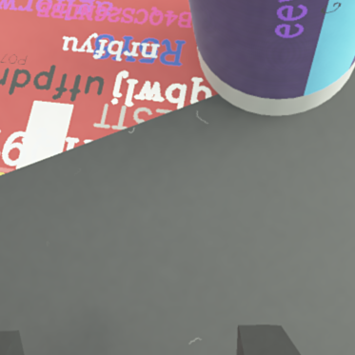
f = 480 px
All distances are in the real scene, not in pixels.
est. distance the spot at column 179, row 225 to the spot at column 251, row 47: 7.1 centimeters
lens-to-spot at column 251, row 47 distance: 14.5 centimeters
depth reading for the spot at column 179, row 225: 18.1 centimeters
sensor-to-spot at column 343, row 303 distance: 16.6 centimeters
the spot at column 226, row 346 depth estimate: 16.7 centimeters
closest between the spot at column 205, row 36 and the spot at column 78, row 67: the spot at column 205, row 36
